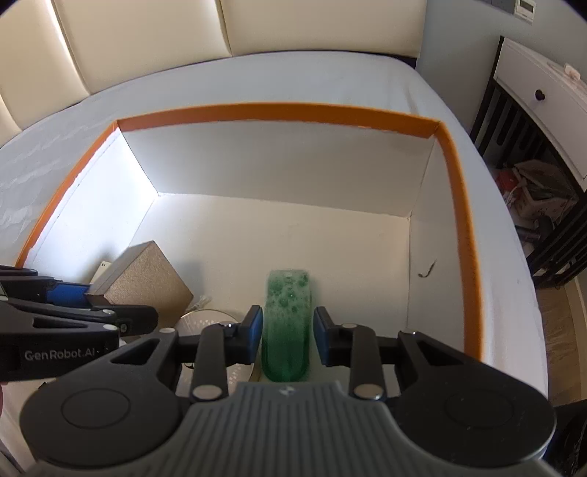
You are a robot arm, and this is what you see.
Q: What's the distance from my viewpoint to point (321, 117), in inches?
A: The depth is 7.3 inches.
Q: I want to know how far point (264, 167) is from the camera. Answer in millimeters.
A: Looks like 243 millimeters.
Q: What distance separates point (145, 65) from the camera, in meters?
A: Its depth is about 0.541 meters.
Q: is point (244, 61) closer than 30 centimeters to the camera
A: No.
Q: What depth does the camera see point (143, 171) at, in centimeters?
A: 28.0 centimeters from the camera.
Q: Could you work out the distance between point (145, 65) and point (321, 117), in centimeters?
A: About 66.7 centimeters, straight-line.
